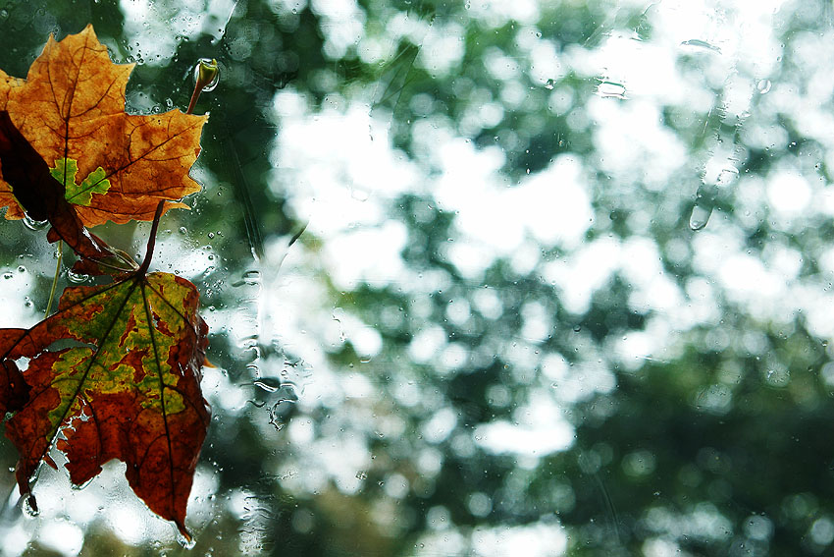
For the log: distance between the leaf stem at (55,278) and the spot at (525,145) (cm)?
20.4 centimeters
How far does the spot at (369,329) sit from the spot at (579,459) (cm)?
11.3 centimeters
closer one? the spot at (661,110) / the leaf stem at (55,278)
The leaf stem at (55,278)
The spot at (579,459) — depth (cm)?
33.2 centimeters
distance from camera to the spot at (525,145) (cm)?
33.4 centimeters
